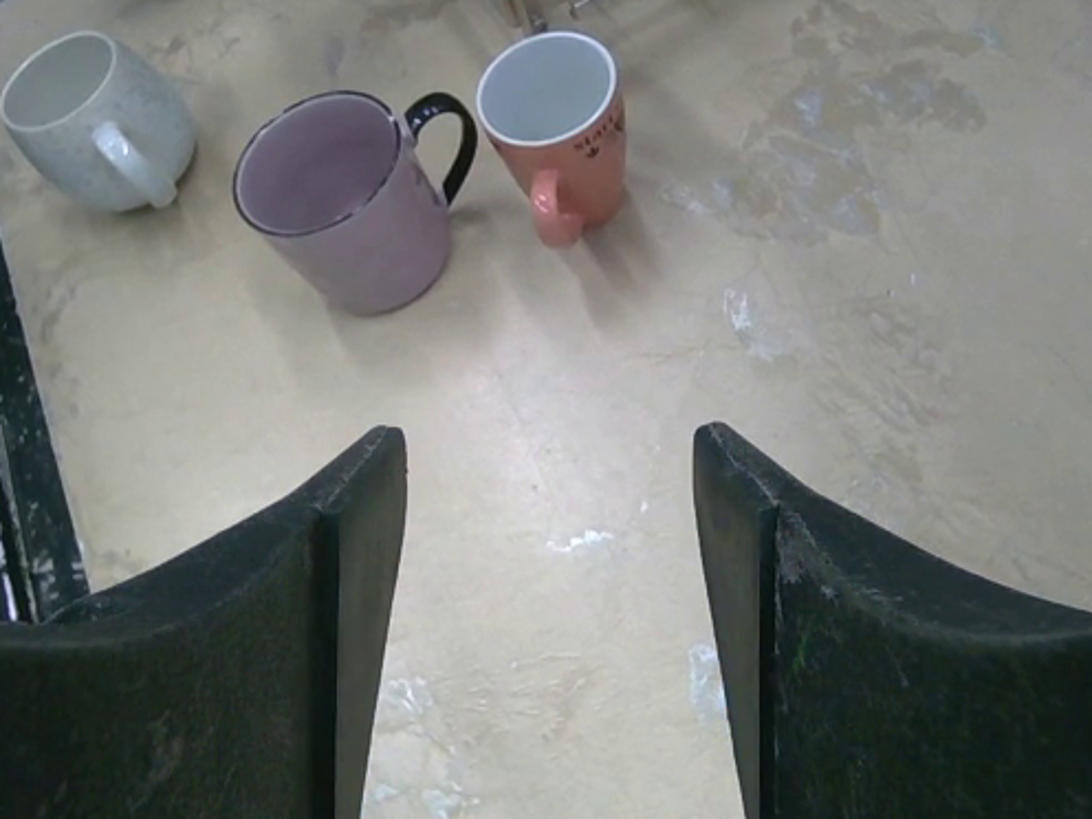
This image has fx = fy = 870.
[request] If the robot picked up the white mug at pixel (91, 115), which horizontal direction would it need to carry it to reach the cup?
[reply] right
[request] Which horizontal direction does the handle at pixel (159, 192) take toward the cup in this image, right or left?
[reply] right
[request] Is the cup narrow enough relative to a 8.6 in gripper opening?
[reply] Yes
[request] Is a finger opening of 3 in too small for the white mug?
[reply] Yes
